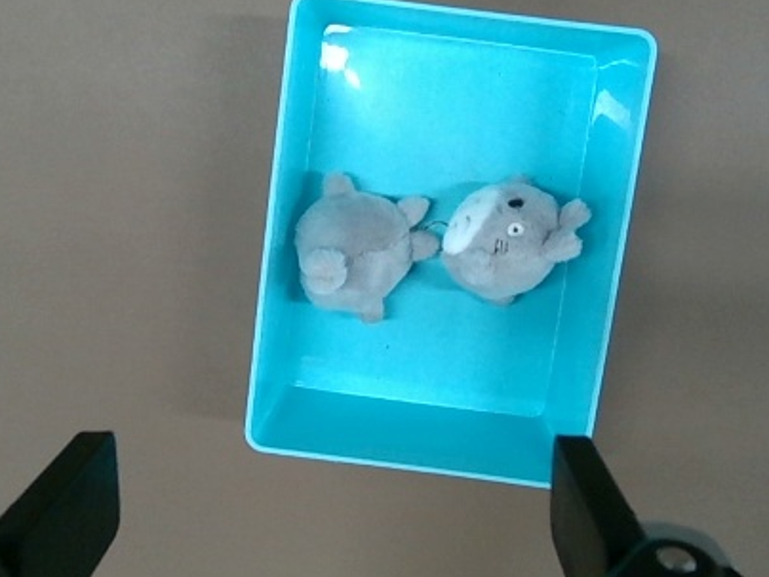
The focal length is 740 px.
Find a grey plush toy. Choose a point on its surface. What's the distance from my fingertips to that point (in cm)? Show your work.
Where the fingertips would meet: pixel (334, 477), depth ≈ 16.4 cm
Grey plush toy: pixel (356, 238), depth ≈ 53.7 cm
Ahead = object depth - fingertip depth = 53.7 - 16.4 = 37.3 cm
Right of the fingertips ≈ -0.7 cm
Down from the fingertips ≈ -3.3 cm
Distance = √(ahead² + right² + down²) = √(37.3² + (-0.7)² + (-3.3)²) = 37.5 cm
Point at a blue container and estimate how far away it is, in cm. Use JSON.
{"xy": [436, 103], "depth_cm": 59.0}
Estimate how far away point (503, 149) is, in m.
0.593
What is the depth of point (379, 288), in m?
0.552
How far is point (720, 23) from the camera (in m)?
0.578
